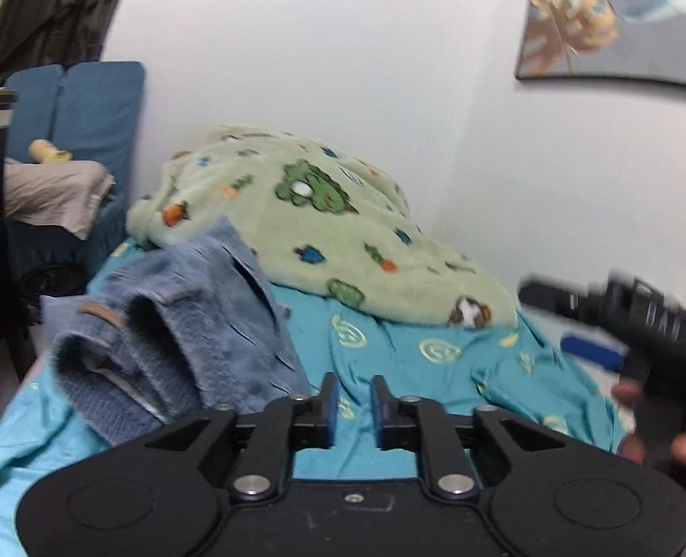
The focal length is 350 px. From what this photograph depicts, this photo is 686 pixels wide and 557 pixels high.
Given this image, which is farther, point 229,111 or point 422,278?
point 229,111

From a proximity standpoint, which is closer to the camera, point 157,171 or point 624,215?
point 624,215

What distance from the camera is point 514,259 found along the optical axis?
3.099ft

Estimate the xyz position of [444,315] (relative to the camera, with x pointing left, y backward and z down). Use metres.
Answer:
(-0.196, -0.648, 0.071)

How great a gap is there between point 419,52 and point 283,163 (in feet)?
2.626

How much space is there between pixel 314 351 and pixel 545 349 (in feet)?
1.520

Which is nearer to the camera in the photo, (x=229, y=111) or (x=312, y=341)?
(x=312, y=341)

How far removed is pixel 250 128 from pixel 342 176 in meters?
0.424

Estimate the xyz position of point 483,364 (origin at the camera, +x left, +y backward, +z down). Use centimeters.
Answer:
(-23.5, -53.3, 14.2)

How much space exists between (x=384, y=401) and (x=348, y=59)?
4.149 ft

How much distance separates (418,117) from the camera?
120.4 cm

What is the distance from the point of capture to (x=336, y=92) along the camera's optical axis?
3.635 ft

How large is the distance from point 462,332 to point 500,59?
1.085 meters

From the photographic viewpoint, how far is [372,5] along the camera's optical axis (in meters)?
0.983

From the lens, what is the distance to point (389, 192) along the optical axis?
44.92 inches

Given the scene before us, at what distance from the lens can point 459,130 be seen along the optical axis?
1252 mm

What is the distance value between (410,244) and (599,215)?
493mm

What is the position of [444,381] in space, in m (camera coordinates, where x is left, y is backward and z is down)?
(-0.155, -0.495, 0.157)

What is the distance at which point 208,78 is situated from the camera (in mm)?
985

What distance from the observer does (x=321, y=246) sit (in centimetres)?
67.2

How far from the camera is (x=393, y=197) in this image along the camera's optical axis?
3.773 ft

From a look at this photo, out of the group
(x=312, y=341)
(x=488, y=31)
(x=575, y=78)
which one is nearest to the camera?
(x=312, y=341)

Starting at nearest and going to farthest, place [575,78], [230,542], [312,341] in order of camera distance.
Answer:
1. [230,542]
2. [312,341]
3. [575,78]
